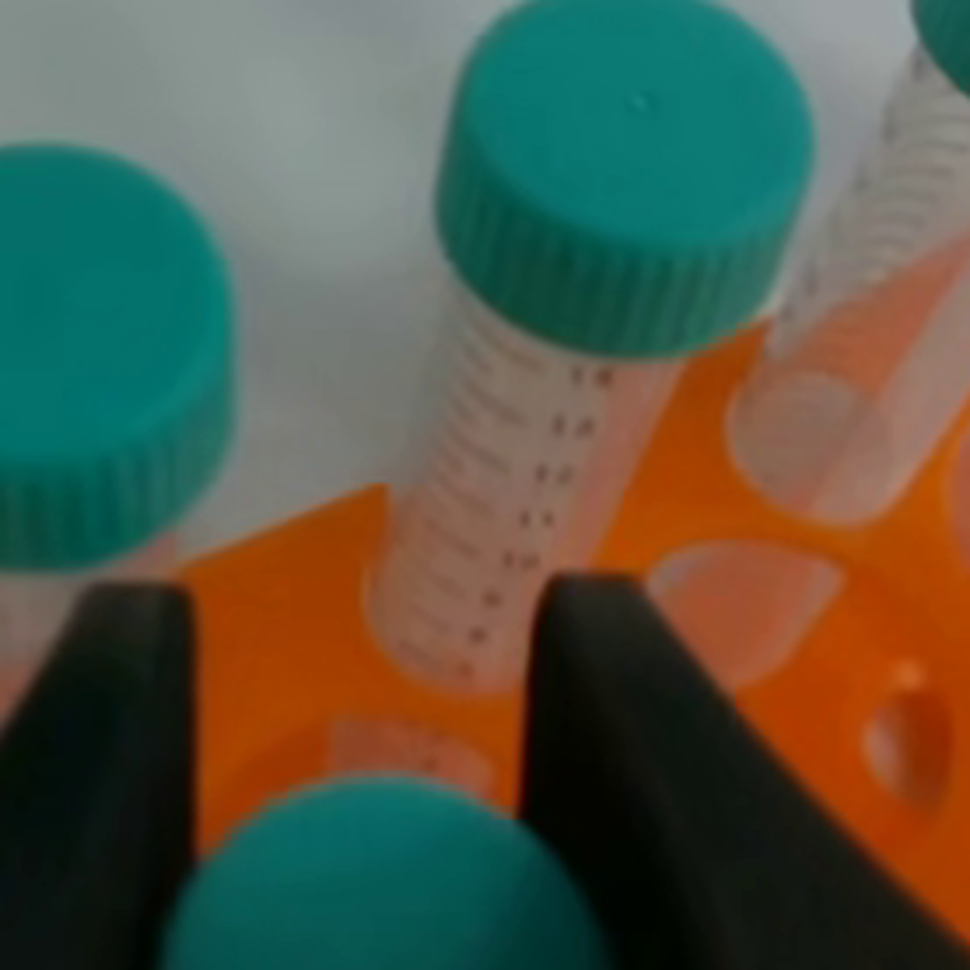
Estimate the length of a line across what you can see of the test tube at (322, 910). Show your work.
True span ≈ 1.9 cm
Edges: (176, 910), (586, 910)
Span in the image = 586 - 176 = 410 px
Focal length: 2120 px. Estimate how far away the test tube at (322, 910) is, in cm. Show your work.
Depth = focal length · true span / span in the image = 2120 · 1.9 / 410 = 9.8 cm
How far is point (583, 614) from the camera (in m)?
0.113
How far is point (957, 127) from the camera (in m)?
0.152
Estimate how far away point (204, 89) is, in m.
0.273
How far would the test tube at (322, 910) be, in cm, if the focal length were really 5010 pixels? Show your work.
Depth = focal length · true span / span in the image = 5010 · 1.9 / 410 = 23.2 cm
